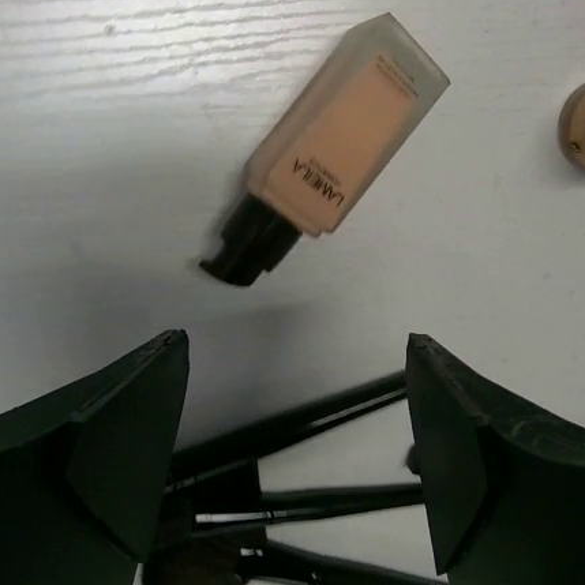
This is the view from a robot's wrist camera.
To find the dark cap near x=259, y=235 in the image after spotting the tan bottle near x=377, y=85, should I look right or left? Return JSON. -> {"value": "left"}
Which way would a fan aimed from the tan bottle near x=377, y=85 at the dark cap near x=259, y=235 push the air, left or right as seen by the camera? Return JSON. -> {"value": "left"}
